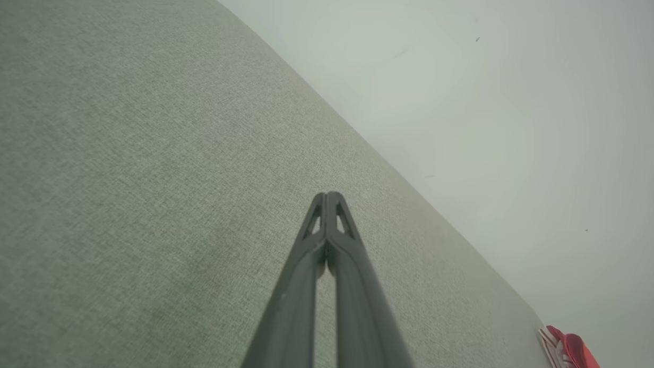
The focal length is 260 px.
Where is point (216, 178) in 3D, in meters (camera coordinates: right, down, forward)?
(-0.080, -0.004, 0.184)

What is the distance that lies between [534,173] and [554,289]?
435mm

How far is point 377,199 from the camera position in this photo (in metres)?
0.319

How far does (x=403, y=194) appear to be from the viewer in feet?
1.310

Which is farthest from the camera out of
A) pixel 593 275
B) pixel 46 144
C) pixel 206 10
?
pixel 593 275

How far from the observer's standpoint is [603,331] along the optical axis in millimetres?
792

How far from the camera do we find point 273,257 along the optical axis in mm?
178

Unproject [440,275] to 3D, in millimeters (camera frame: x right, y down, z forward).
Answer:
(142, 115, 315)

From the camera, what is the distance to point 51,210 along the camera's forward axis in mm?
116

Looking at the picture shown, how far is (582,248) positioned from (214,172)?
0.926m

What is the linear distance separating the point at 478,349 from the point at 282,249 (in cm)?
26.5

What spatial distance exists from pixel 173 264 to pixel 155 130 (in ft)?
0.317

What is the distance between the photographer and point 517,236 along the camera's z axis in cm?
68.0

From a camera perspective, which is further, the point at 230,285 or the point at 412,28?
the point at 412,28

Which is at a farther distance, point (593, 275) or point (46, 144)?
point (593, 275)

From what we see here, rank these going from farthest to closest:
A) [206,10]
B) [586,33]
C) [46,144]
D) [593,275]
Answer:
[593,275] > [586,33] > [206,10] > [46,144]

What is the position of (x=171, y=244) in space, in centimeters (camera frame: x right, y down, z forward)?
(-8.9, 3.4, 14.2)

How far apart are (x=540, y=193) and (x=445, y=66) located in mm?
393

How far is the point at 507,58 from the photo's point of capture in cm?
49.5

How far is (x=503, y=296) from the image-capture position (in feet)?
1.488

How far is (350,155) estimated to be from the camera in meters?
0.349

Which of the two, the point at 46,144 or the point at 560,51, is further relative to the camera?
the point at 560,51

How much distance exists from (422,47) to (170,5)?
0.439m
